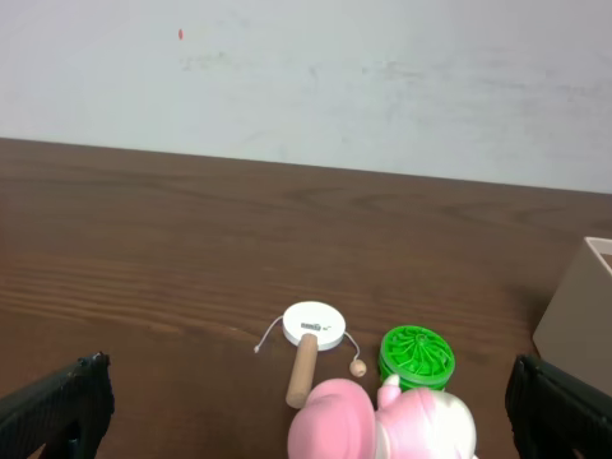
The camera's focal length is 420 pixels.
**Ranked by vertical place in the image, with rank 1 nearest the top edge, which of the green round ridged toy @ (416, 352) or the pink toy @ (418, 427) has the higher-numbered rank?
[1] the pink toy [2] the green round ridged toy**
[1] the pink toy

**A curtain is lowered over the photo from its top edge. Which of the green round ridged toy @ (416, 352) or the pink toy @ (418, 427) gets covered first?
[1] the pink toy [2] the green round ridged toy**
[2] the green round ridged toy

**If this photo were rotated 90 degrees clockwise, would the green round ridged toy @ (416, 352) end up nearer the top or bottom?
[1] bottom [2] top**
[1] bottom

